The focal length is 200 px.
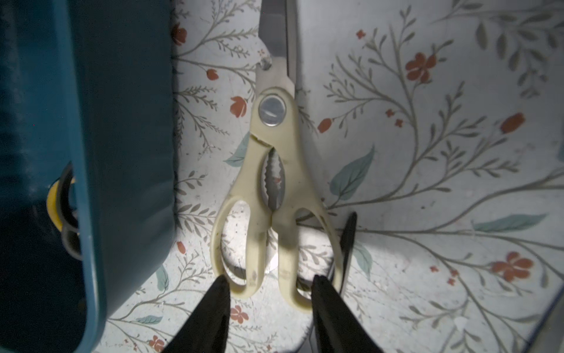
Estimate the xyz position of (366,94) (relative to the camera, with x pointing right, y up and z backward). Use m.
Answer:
(0.050, 0.039, -0.104)

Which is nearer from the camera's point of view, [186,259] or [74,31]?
[74,31]

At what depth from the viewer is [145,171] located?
105 millimetres

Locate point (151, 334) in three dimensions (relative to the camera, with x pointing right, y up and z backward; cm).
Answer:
(-10.4, -12.8, -16.9)

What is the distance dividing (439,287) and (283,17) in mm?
165

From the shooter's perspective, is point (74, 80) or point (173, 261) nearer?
point (74, 80)

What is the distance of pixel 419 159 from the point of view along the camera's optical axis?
0.104 m

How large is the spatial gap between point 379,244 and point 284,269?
0.058 meters

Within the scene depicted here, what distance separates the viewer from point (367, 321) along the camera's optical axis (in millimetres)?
125

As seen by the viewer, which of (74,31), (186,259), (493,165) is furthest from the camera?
(186,259)

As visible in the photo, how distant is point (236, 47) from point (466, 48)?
0.380 feet

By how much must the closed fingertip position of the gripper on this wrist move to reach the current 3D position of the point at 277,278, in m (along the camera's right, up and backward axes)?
(0.002, -0.016, -0.039)

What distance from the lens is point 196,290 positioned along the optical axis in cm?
15.0

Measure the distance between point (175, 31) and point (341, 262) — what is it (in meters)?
0.166

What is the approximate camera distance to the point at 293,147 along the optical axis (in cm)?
11.0

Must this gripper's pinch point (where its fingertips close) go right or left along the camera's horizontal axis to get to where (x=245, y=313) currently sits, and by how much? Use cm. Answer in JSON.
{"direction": "left", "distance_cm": 2.1}

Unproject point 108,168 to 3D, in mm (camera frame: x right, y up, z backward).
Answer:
(-68, 2, -82)

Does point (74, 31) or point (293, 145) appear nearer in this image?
point (74, 31)

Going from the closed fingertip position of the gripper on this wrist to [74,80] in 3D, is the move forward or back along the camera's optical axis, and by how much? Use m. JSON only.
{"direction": "back", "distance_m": 0.027}

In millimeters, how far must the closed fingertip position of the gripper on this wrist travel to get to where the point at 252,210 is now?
41

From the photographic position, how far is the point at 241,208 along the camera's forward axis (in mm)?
131

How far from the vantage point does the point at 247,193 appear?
11.9 cm

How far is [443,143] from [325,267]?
91 mm

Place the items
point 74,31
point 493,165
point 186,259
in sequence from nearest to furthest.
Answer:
point 74,31, point 493,165, point 186,259

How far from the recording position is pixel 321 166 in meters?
0.116

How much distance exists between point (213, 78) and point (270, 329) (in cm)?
16.4

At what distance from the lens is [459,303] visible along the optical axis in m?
0.111
